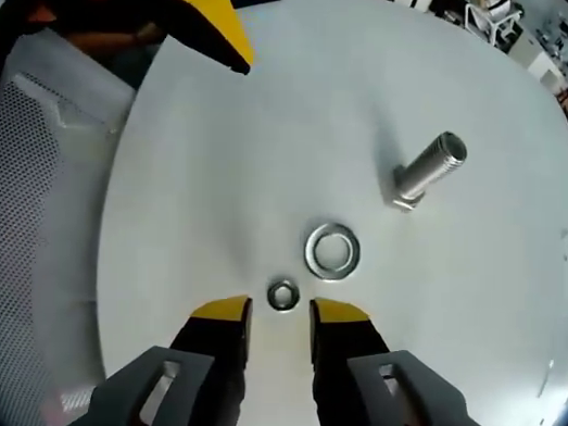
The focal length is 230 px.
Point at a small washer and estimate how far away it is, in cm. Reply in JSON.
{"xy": [284, 293], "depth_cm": 12.8}
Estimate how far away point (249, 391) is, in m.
0.107
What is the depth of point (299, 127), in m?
0.163
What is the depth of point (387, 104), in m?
0.170
